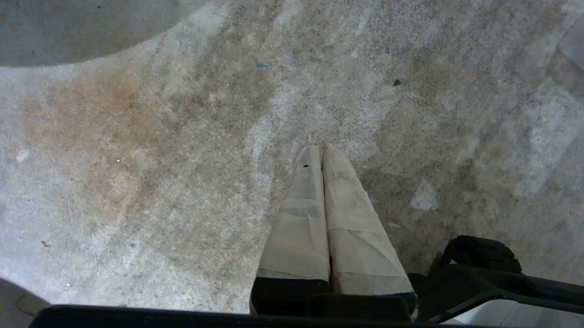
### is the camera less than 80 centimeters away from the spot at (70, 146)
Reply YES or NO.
YES

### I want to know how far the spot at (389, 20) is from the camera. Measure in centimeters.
50.3 centimeters

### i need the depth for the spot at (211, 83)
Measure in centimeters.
51.8 centimeters

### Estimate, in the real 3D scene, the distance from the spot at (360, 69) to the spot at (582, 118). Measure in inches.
16.2 inches

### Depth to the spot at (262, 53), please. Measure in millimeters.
511 millimeters

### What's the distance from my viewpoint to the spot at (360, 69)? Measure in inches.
20.3 inches

